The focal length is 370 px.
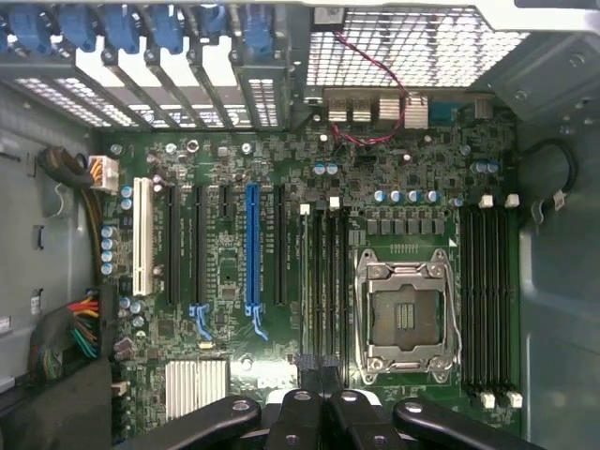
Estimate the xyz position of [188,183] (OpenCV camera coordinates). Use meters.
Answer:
(-0.085, -0.035, 0.284)

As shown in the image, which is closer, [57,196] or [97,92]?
[97,92]

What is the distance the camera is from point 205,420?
8.4cm

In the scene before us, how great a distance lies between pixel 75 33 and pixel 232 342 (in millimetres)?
215

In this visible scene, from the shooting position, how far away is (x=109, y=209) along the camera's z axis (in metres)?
0.281

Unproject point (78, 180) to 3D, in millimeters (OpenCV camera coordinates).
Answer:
(-139, -31, 230)

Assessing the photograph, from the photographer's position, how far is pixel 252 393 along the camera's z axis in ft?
0.917

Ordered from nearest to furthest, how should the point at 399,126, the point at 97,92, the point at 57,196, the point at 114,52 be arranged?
the point at 114,52
the point at 97,92
the point at 57,196
the point at 399,126

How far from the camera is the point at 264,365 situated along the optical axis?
0.920 ft

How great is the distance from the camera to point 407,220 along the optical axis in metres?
0.281

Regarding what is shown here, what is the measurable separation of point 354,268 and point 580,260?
14.5 centimetres

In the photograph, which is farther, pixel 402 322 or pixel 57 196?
pixel 402 322

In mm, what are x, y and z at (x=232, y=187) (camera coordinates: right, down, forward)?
(-51, -32, 284)

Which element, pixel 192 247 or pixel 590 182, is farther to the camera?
pixel 192 247

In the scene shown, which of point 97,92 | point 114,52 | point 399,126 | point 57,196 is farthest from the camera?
point 399,126

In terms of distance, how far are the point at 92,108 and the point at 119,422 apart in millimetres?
225

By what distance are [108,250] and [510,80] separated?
29.7cm

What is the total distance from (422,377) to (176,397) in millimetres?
186

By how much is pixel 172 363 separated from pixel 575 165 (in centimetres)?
30.5

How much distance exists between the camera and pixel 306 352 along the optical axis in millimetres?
280

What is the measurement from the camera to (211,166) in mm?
284

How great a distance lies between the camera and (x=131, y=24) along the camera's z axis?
0.163 meters

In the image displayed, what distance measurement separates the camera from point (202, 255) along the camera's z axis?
0.913ft
